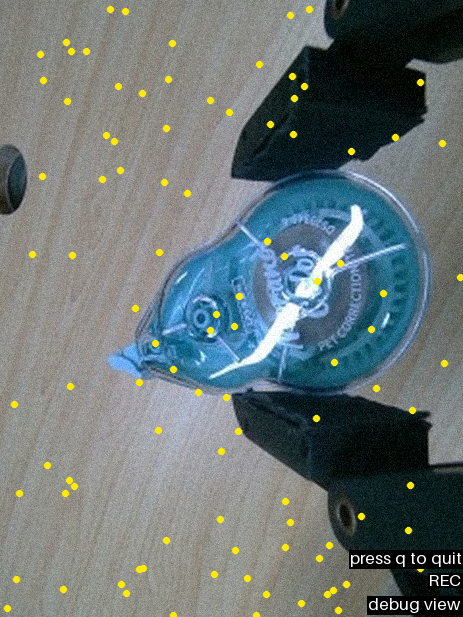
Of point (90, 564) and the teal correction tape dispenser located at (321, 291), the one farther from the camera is point (90, 564).
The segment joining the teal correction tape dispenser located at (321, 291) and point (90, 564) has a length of 29 cm.
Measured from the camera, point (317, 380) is 8 cm away.
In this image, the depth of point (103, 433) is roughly 27 cm.
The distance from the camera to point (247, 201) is 21 cm.
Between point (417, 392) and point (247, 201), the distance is 12 cm.
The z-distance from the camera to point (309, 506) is 20 cm.
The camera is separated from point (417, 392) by 18 cm.
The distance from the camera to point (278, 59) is 20 cm.
